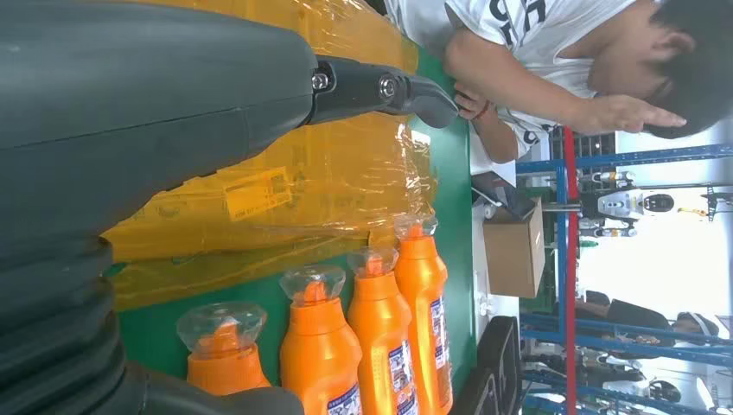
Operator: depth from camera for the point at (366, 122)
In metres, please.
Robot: 0.484
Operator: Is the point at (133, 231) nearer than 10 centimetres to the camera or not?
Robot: No
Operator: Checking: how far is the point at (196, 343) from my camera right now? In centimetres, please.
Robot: 26.0
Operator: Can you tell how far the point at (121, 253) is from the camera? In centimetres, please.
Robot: 24.8
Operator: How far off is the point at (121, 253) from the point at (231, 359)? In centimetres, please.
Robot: 10.5
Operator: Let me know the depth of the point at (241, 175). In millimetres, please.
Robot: 322
